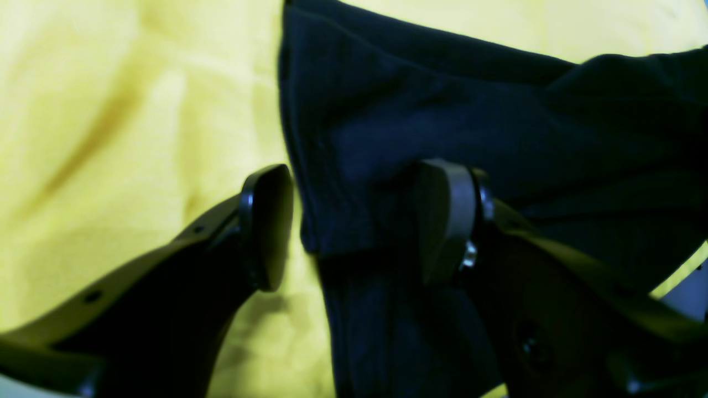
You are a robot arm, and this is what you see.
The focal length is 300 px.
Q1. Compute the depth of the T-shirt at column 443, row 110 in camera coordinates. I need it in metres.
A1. 0.140 metres

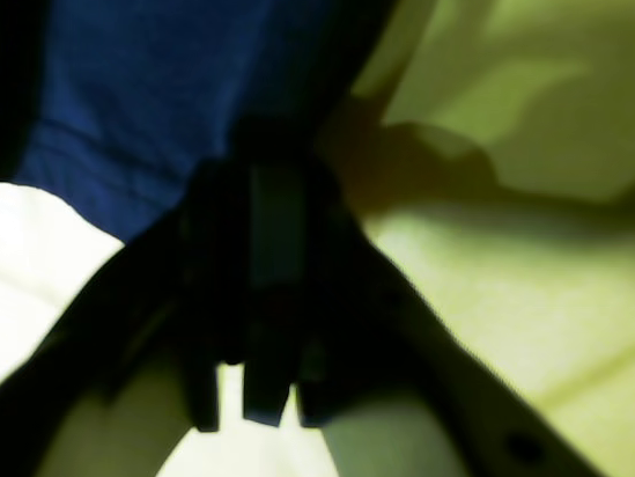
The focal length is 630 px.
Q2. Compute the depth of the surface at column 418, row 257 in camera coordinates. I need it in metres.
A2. 0.129 metres

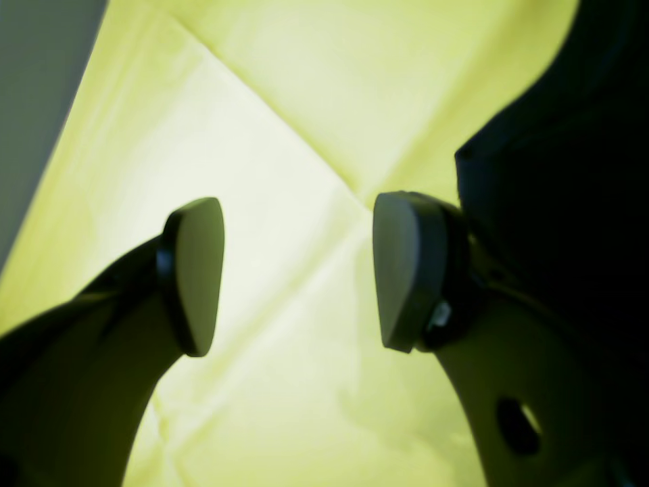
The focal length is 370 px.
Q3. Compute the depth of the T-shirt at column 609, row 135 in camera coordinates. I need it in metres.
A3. 0.133 metres

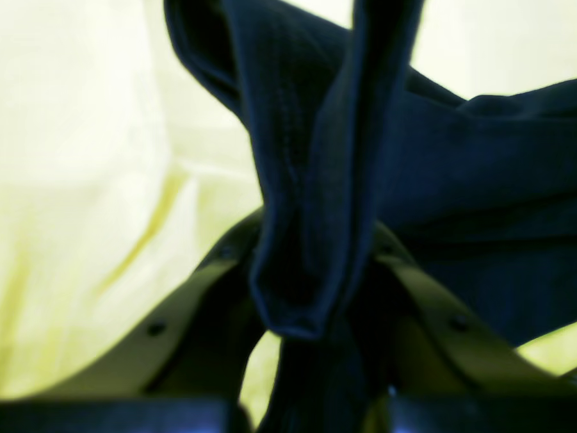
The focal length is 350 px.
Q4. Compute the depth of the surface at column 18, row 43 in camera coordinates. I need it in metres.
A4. 0.182 metres

